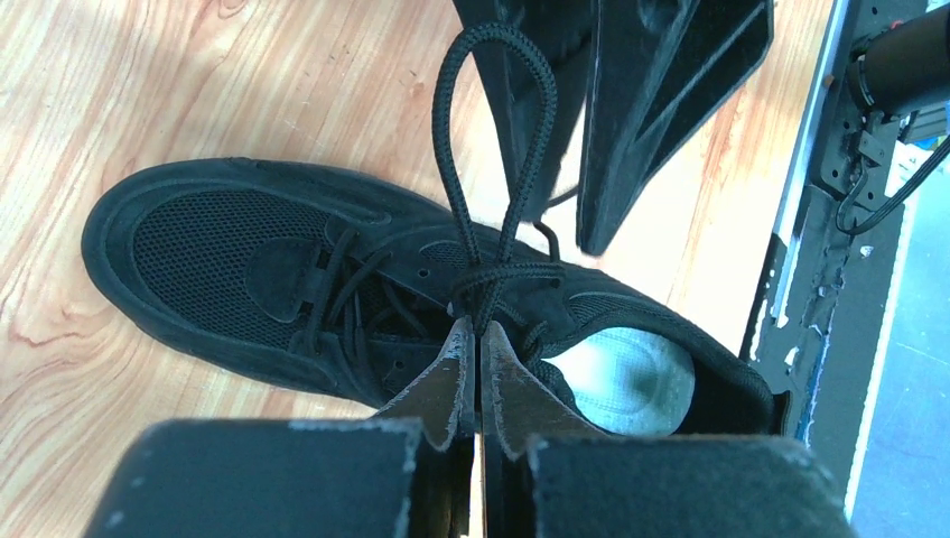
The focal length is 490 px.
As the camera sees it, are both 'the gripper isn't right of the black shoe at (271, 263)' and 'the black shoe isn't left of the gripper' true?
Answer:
no
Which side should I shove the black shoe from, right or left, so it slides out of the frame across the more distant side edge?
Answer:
left
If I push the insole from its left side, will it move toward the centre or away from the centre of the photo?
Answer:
away from the centre
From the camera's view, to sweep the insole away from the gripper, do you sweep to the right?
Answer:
yes
